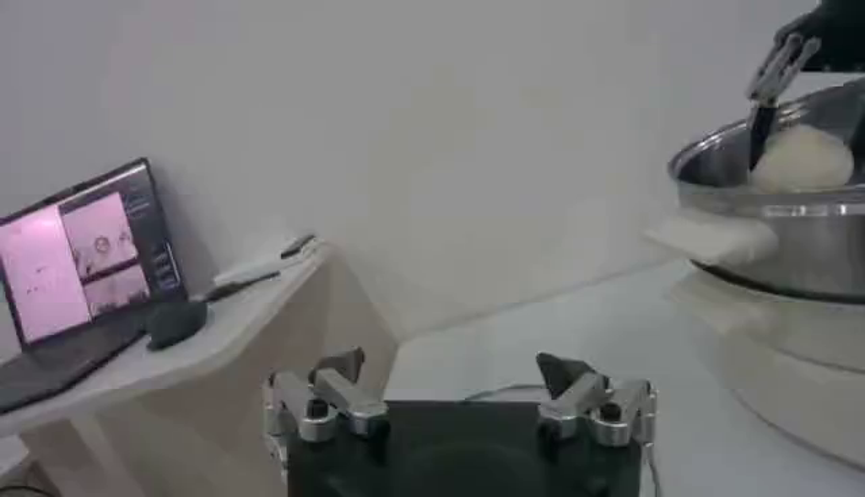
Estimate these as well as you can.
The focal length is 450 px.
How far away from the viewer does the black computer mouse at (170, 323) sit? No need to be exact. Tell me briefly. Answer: Roughly 22 inches from the viewpoint.
